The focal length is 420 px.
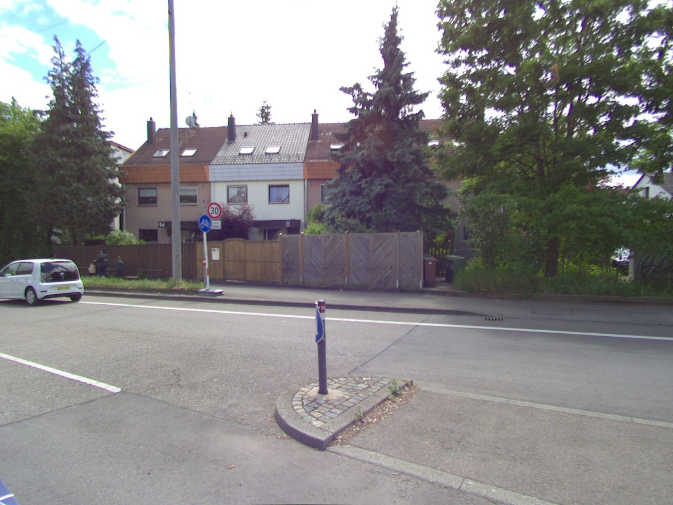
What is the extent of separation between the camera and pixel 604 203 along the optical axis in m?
10.8

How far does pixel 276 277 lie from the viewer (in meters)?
16.2

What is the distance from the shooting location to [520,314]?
33.8 ft

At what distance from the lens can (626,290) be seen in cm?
1148

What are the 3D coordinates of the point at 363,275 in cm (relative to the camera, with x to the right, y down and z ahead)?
(90, 77, 1452)

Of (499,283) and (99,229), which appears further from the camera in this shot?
(99,229)

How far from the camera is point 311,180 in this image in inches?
1040

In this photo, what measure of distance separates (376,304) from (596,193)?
6377 millimetres

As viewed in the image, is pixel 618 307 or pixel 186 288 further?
pixel 186 288

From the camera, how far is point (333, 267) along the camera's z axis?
593 inches

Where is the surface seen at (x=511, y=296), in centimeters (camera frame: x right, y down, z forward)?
(492, 121, 1231)

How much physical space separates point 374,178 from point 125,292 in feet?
34.2

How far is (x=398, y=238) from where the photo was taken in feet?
45.5

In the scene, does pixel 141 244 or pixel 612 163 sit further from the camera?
pixel 141 244

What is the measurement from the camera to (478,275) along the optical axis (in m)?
13.0

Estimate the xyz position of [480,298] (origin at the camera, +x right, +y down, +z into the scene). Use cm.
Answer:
(414, 128, 1252)

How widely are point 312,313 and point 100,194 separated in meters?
20.3

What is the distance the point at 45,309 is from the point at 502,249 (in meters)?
14.1

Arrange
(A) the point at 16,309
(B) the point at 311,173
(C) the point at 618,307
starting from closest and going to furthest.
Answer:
(C) the point at 618,307, (A) the point at 16,309, (B) the point at 311,173

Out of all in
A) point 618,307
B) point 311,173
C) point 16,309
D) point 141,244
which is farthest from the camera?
point 311,173

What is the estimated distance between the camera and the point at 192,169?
26426 mm

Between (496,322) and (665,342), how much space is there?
279cm

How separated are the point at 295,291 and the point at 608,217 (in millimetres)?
9234
